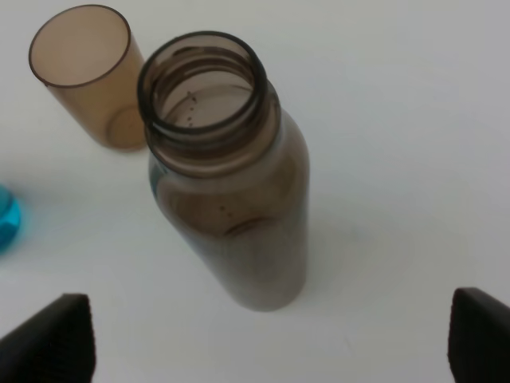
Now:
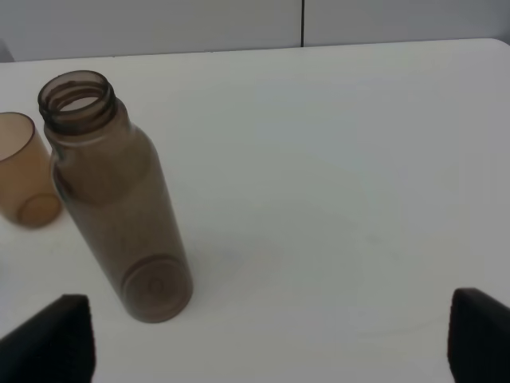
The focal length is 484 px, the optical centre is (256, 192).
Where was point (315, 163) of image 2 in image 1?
[493, 143]
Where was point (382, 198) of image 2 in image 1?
out of view
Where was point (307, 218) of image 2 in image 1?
[469, 224]
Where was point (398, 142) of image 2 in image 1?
out of view
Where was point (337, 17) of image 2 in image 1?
out of view
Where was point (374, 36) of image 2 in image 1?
out of view
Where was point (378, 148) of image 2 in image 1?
out of view
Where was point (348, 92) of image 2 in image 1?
out of view
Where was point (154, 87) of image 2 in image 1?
out of view
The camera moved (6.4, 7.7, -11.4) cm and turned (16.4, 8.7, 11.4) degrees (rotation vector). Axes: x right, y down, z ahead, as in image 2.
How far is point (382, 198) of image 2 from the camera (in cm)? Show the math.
Match in image 1: out of view, so can't triangulate
Estimated depth ~ 49.8 cm
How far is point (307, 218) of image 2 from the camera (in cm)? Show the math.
Match in image 1: (469, 224)
Lens distortion: small
Corrected for the turn = (469, 224) rotated by (-16.4, -8.7, -11.4) degrees = (410, 327)
Parallax in y = 327 - 218 = 109 px
Pixels from centre = 327 - 192 = 135 px
Depth = (focal length * move down - pixels from centre * move ahead) / parallax = (484 * 7.7 - 135 * (-11.4)) / 109 = (3726.8 - (-1539)) / 109 = 5265.8 / 109 = 48.3 cm
